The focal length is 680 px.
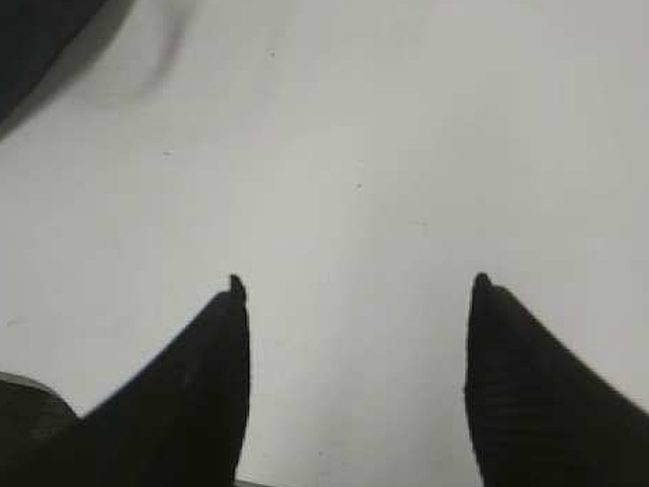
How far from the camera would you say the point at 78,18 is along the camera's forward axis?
0.418 m

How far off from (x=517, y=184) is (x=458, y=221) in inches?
1.87

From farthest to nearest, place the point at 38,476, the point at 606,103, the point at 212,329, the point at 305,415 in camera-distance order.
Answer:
the point at 606,103
the point at 305,415
the point at 212,329
the point at 38,476

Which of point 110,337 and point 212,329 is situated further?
point 110,337

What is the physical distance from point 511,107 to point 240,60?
0.600 feet

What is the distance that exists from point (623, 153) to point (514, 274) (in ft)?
0.393

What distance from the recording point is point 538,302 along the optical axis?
1.207ft

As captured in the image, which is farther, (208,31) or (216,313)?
(208,31)

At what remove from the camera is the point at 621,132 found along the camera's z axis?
43.0 centimetres

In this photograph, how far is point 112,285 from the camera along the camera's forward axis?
36.8 cm

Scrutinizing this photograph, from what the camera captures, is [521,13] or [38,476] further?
[521,13]

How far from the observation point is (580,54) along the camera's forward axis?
0.465 metres

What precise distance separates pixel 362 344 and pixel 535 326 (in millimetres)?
255

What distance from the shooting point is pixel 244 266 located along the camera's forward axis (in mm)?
375

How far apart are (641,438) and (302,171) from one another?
0.343 metres

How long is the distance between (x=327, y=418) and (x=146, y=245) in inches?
5.36

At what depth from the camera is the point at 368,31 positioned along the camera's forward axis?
47.1 cm

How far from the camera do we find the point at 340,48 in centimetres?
46.1

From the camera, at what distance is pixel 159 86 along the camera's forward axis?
1.439 ft

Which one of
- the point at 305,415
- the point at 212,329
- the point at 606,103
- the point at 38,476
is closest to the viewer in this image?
the point at 38,476

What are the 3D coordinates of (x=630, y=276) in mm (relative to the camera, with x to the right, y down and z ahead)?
(171, 18, 377)

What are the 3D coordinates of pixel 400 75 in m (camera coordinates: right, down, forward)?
(0.051, -0.113, 0.450)

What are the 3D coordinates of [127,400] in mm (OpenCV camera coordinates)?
(-24, 19, 87)
